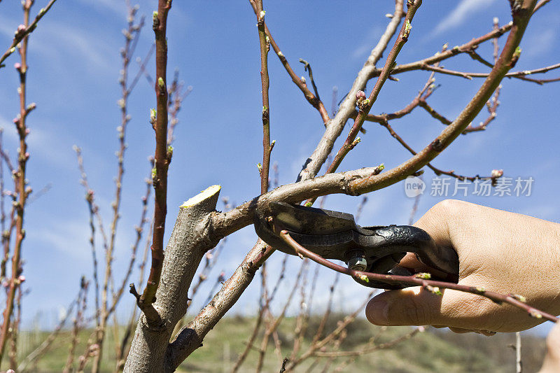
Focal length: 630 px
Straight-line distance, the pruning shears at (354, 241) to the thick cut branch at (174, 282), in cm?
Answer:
11.2
